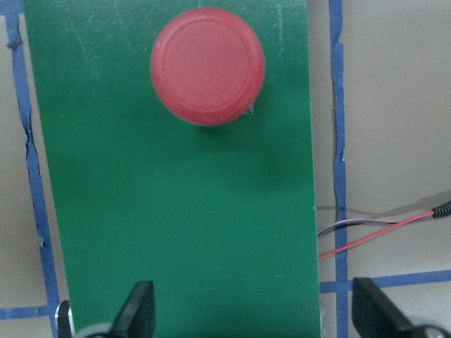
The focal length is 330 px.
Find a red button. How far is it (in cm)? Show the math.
Location: (207, 60)
Edges: (151, 66), (264, 66)
Size in pixels = 264 − 151 = 113 px
Real size ≈ 4.9 cm
Depth = focal length × real size / size in pixels = 330 × 4.9 / 113 = 14.3 cm
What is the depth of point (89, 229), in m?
0.187
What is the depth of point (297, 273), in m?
0.195
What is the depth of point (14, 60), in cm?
24.4
